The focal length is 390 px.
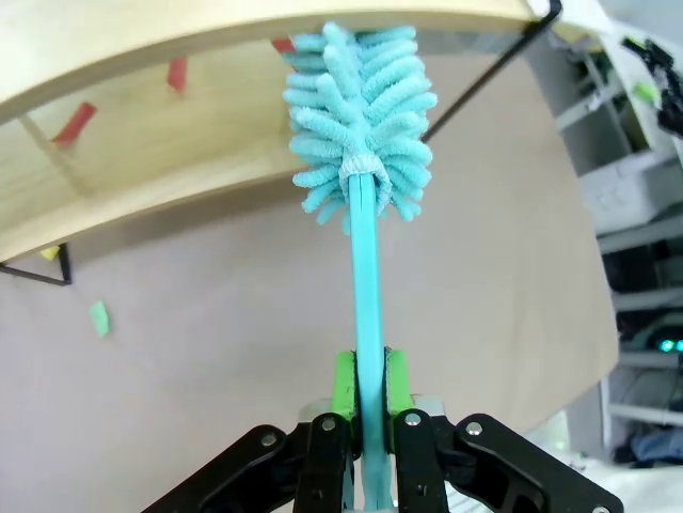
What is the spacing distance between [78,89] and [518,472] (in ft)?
0.634

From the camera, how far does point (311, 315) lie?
45.8 cm

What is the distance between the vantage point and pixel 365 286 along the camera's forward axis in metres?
0.132

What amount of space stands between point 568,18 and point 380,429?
1043 mm

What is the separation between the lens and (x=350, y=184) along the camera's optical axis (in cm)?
13.9

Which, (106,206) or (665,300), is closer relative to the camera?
(106,206)

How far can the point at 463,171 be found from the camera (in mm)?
538

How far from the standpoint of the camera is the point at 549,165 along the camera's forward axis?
590 millimetres

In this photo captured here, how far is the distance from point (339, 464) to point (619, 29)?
203.9cm

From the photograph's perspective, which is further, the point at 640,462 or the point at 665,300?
the point at 640,462

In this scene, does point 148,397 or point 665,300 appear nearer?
point 148,397

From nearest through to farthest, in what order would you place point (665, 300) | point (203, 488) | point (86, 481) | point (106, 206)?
point (203, 488) → point (106, 206) → point (86, 481) → point (665, 300)

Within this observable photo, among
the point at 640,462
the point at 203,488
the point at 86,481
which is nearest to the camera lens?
the point at 203,488

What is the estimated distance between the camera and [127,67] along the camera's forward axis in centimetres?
11.9

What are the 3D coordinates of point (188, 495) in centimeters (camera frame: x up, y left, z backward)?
(-5.8, 3.9, -7.9)

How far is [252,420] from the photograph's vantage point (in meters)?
0.423

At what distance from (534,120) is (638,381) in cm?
208.6

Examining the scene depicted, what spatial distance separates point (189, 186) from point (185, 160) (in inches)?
0.89

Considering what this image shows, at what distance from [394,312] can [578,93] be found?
7.725 feet

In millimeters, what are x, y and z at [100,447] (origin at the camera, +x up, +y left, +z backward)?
(-226, 300, -369)

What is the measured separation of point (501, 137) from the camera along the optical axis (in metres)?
0.569

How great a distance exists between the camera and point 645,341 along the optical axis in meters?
1.561

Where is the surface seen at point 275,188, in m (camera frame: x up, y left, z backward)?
(0.091, 0.086, -0.467)
